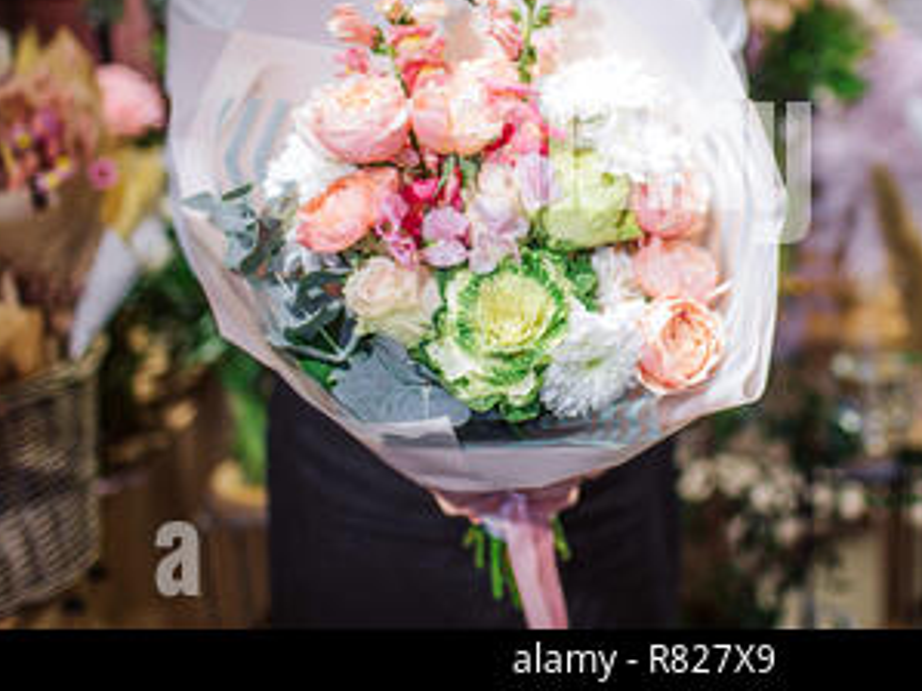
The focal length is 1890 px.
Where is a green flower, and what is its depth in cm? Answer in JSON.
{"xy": [501, 334], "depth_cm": 125.0}
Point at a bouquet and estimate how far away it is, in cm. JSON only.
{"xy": [482, 217], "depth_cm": 127.3}
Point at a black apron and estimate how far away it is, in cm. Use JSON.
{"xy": [386, 513], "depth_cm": 157.3}
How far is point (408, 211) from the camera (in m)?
1.273
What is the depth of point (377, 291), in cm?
125.8
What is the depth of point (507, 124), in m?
1.279
